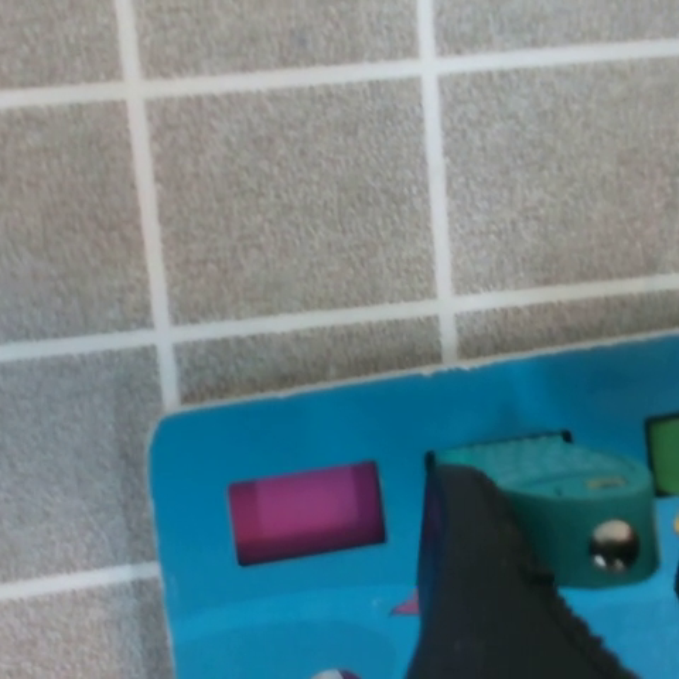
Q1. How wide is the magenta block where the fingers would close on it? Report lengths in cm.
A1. The magenta block measures 1.4 centimeters across.

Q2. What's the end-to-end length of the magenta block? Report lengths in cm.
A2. The longest measurement of the magenta block is around 2.5 centimeters.

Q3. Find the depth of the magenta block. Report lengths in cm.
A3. The image puts the magenta block at a depth of 14.4 centimeters.

